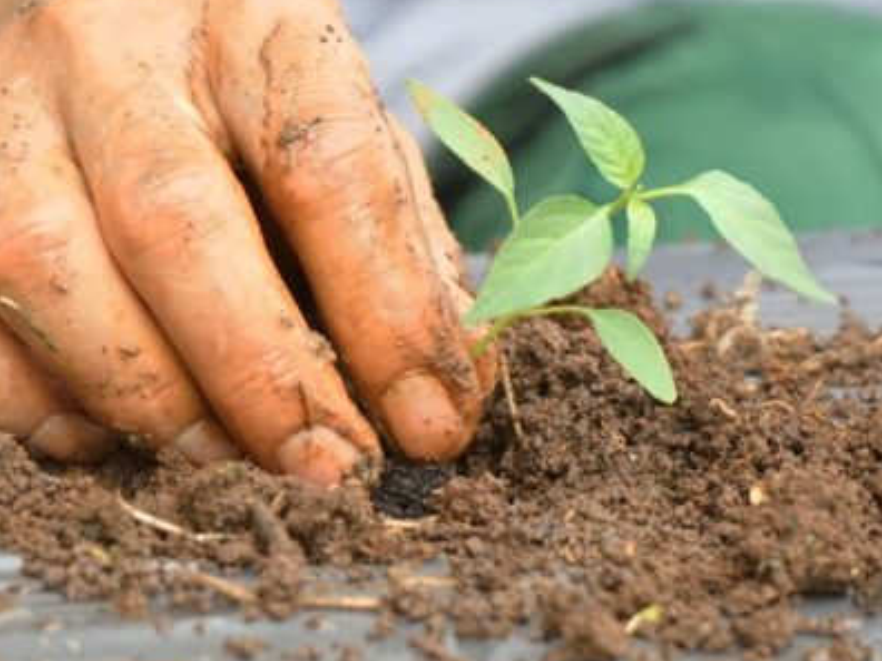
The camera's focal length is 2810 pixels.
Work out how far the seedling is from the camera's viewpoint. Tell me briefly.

Somewhere near 411 mm.

